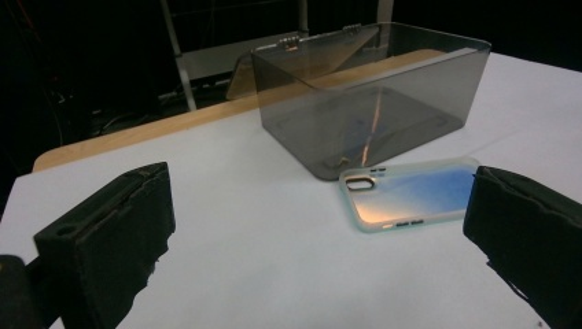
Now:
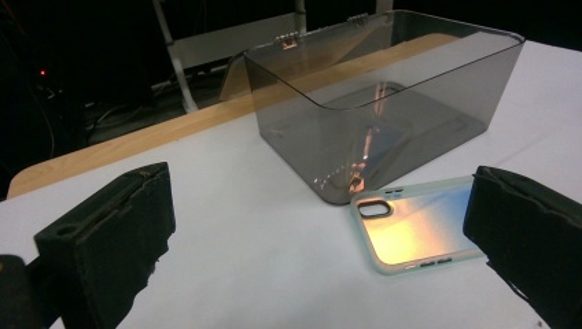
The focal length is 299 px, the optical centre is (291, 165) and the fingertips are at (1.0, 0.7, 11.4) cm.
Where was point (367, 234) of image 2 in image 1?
[353, 202]
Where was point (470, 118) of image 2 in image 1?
[450, 117]
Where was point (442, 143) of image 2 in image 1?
[423, 134]
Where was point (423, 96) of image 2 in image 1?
[409, 98]
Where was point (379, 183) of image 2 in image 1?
[365, 164]
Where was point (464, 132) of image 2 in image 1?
[444, 127]
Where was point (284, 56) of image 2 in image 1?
[287, 60]
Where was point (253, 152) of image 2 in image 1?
[255, 140]
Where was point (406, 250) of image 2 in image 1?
[385, 214]
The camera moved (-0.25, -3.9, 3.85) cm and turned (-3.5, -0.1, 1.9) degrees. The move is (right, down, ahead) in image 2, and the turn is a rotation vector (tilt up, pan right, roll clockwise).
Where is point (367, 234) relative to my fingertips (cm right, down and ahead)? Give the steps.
In image 1: (353, 202)
Lens distortion: small
With the camera's turn undone = (353, 202) rotated by (3.5, 0.1, -1.9) degrees = (354, 182)
Parallax in y = 182 − 234 = -52 px
Pixels from centre = 182 − 165 = 17 px
Depth = (focal length × move down − pixels from centre × move ahead) ÷ parallax = (299 × (-3.9) − 17 × 3.85) ÷ (-52) = (-1166.1 − 65.45) ÷ (-52) = -1231.55 ÷ (-52) = 23.7 cm
Right of the camera = (x − centre x) × depth ÷ focal length = (367 − 291) × 23.7 ÷ 299 = 6.0 cm
Down from the camera = (y − centre y) × depth ÷ focal length = (234 − 165) × 23.7 ÷ 299 = 5.5 cm
From the fingertips = (right, down, depth) − fingertips = (6.0, 5.5, 23.7) − (1.0, 0.7, 11.4) = (5.0, 4.8, 12.3) cm
If I closed now, would that point be between the fingertips? no
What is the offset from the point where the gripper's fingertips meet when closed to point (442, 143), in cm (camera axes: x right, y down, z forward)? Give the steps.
In image 1: (423, 134)
Lens distortion: small
With the camera's turn undone = (423, 134) rotated by (3.5, 0.1, -1.9) degrees = (423, 111)
Parallax in y = 111 − 143 = -32 px
Pixels from centre = 111 − 165 = -54 px
Depth = (focal length × move down − pixels from centre × move ahead) ÷ parallax = (299 × (-3.9) − (-54) × 3.85) ÷ (-32) = (-1166.1 − (-207.9)) ÷ (-32) = -958.2 ÷ (-32) = 29.9 cm
Right of the camera ≈ 15.3 cm
Down from the camera ≈ -2.2 cm
From the fingertips = (right, down, depth) − fingertips = (15.3, -2.2, 29.9) − (1.0, 0.7, 11.4) = (14.3, -2.9, 18.5) cm
If I closed now, would that point be between the fingertips? no
